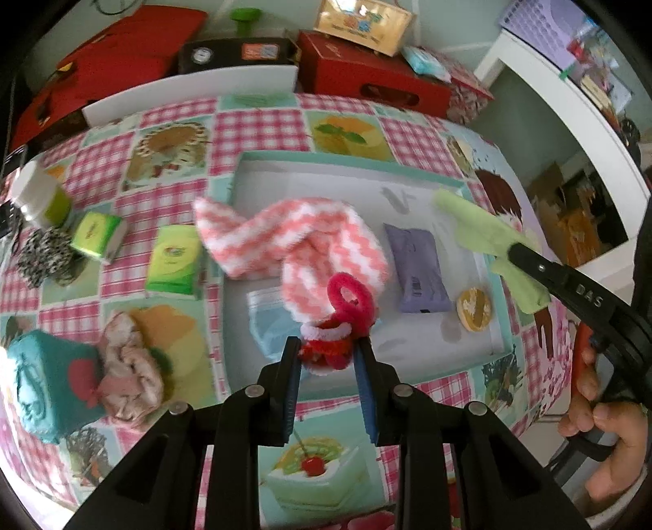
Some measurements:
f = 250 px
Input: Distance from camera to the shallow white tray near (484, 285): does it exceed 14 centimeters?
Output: Yes.
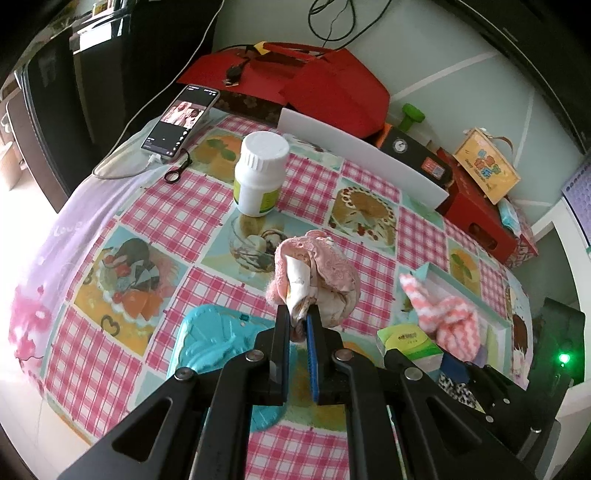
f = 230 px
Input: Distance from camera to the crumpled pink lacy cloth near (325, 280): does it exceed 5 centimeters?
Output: Yes.
